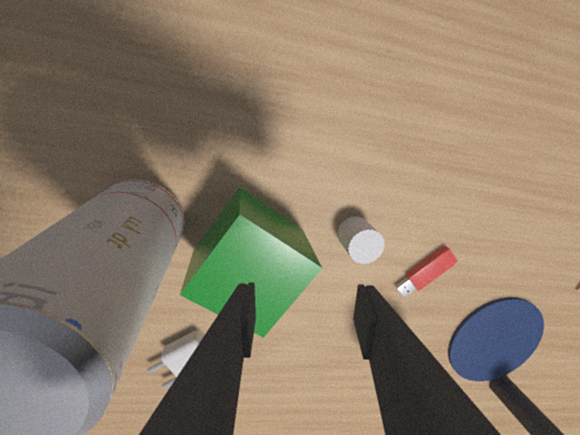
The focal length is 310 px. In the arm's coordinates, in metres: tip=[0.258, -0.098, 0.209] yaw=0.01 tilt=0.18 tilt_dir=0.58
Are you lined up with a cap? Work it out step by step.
Cap: pixel (361, 240)
Going straight down, the gripper lands at: (273, 205)
Offset right in the picture ≈ 0.055 m
Offset up in the picture ≈ -0.018 m
Picture right, in the arm's axes = (cos(yaw), sin(yaw)) = (cos(0.01), sin(0.01)) = (1.000, 0.010)
Picture up, in the arm's axes = (-sin(yaw), cos(yaw)) = (-0.010, 1.000)
Move = offset right · picture right + offset up · picture up = 0.055 · (1.000, 0.010) + (-0.018) · (-0.010, 1.000) = (0.055, -0.017) m
Target = tip + move = (0.258, -0.098) + (0.055, -0.017) = (0.313, -0.115) m
Distance to move = √(0.055² + (-0.017)²) = 0.058 m
Lined up (within 0.02 m)? 0.058 ≥ 0.02, so no
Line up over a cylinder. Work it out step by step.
Cylinder: pixel (523, 408)
Going straight down, the gripper lands at: (273, 205)
Offset right in the picture ≈ 0.220 m
Offset up in the picture ≈ -0.187 m
Picture right, in the arm's axes = (cos(yaw), sin(yaw)) = (cos(0.01), sin(0.01)) = (1.000, 0.010)
Picture up, in the arm's axes = (-sin(yaw), cos(yaw)) = (-0.010, 1.000)
Move = offset right · picture right + offset up · picture up = 0.220 · (1.000, 0.010) + (-0.187) · (-0.010, 1.000) = (0.222, -0.185) m
Target = tip + move = (0.258, -0.098) + (0.222, -0.185) = (0.480, -0.283) m
Distance to move = √(0.222² + (-0.185)²) = 0.289 m
Lined up before moving (within 0.02 m)? 0.289 ≥ 0.02, so no
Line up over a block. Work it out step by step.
Block: pixel (251, 257)
Going straight down, the gripper lands at: (273, 205)
Offset right in the picture ≈ -0.017 m
Offset up in the picture ≈ -0.010 m
Picture right, in the arm's axes = (cos(yaw), sin(yaw)) = (cos(0.01), sin(0.01)) = (1.000, 0.010)
Picture up, in the arm's axes = (-sin(yaw), cos(yaw)) = (-0.010, 1.000)
Move = offset right · picture right + offset up · picture up = -0.017 · (1.000, 0.010) + (-0.010) · (-0.010, 1.000) = (-0.017, -0.010) m
Target = tip + move = (0.258, -0.098) + (-0.017, -0.010) = (0.241, -0.108) m
Distance to move = √((-0.017)² + (-0.010)²) = 0.01972 m
Lined up before moving (within 0.02 m)? 0.01972 < 0.02, so yes
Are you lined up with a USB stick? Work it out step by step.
USB stick: pixel (427, 271)
Going straight down, the gripper lands at: (273, 205)
Offset right in the picture ≈ 0.119 m
Offset up in the picture ≈ -0.056 m
Picture right, in the arm's axes = (cos(yaw), sin(yaw)) = (cos(0.01), sin(0.01)) = (1.000, 0.010)
Picture up, in the arm's axes = (-sin(yaw), cos(yaw)) = (-0.010, 1.000)
Move = offset right · picture right + offset up · picture up = 0.119 · (1.000, 0.010) + (-0.056) · (-0.010, 1.000) = (0.120, -0.055) m
Target = tip + move = (0.258, -0.098) + (0.120, -0.055) = (0.378, -0.153) m
Distance to move = √(0.120² + (-0.055)²) = 0.132 m
Lined up (within 0.02 m)? 0.132 ≥ 0.02, so no
